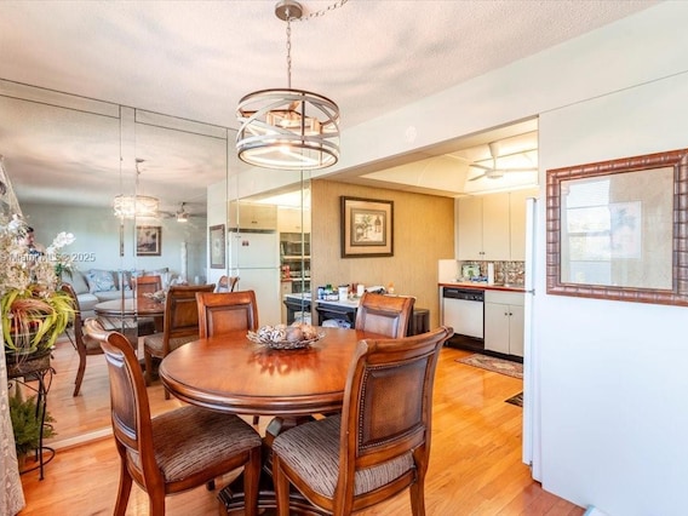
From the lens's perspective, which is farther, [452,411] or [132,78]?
[452,411]

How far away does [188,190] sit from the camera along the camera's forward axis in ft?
11.5

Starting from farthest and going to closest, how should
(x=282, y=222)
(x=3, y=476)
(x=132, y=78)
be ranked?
(x=282, y=222)
(x=132, y=78)
(x=3, y=476)

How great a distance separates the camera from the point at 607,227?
1.95 metres

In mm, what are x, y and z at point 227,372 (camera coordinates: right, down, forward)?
(-501, 489, 1561)

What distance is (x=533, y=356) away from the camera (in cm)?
234

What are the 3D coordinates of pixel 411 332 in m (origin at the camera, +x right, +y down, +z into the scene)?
(0.68, 0.76, 3.82)

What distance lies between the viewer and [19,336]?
1.98m

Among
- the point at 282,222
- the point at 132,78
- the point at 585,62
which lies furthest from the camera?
the point at 282,222

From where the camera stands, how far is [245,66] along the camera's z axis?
228 cm

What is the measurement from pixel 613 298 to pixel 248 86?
2.55 meters

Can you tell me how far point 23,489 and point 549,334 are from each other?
3.15 metres

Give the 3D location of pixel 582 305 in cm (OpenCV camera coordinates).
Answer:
(128, 26, 205)

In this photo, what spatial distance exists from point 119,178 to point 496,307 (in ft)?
14.1

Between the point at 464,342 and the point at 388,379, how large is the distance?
409 centimetres

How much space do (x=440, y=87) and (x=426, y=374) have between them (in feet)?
6.85

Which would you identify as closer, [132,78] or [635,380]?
[635,380]

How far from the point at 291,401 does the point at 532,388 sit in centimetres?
174

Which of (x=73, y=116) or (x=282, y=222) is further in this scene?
(x=282, y=222)

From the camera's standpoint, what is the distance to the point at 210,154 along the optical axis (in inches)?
140

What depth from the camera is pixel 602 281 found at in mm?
1964

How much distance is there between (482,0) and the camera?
5.78ft

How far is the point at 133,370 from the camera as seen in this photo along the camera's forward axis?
1352 millimetres
